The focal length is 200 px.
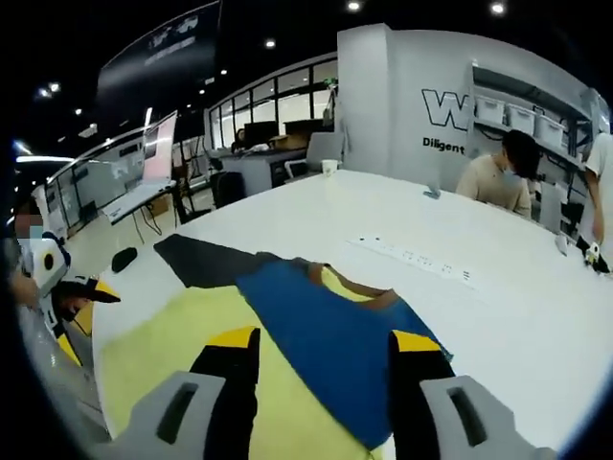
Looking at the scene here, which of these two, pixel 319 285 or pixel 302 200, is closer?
pixel 319 285

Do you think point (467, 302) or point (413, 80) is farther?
point (413, 80)

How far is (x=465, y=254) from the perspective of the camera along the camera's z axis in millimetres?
359

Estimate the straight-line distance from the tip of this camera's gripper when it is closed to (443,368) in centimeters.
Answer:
8.0

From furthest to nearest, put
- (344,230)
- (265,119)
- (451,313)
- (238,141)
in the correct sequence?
(265,119) > (238,141) > (344,230) > (451,313)

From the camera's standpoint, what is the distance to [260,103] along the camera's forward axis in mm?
3944

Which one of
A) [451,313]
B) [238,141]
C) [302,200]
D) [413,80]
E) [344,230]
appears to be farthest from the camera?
[238,141]

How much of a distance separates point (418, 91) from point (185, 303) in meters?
2.823

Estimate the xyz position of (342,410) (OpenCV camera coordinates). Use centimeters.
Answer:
(2.5, 16.6, 14.4)

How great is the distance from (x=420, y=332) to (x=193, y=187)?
452.5cm

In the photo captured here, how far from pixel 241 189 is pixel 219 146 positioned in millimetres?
3837

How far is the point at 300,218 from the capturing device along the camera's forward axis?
0.538m

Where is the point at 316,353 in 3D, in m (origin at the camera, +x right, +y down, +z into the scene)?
(0.000, 0.130, 0.207)

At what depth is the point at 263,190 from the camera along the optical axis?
7.479ft

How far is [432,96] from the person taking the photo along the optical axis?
167.8 cm

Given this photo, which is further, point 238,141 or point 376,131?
point 238,141

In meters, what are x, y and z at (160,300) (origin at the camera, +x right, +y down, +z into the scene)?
(-0.286, 0.111, 0.278)

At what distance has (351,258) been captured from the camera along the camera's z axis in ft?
1.234

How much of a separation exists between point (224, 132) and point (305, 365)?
6.411 m

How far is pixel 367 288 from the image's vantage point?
0.958ft

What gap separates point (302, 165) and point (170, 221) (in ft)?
7.329

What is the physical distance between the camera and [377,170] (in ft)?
7.690

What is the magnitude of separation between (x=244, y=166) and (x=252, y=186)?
287mm

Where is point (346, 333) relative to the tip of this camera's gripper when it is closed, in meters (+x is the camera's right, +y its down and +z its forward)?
(0.025, 0.059, 0.099)

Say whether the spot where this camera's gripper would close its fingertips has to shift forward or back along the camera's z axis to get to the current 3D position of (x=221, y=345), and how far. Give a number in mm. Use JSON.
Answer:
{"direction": "back", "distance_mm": 50}

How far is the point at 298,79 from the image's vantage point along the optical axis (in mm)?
3120

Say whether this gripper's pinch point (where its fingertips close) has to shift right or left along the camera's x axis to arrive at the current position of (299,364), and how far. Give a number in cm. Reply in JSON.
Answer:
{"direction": "left", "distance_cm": 3.1}
